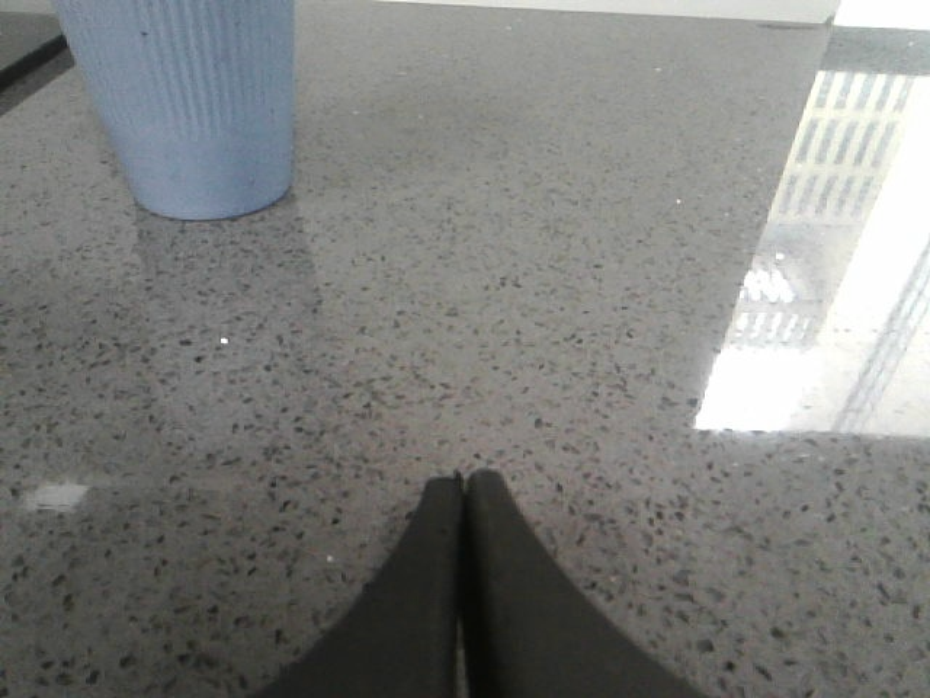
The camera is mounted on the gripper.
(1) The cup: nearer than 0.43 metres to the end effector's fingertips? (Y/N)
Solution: Y
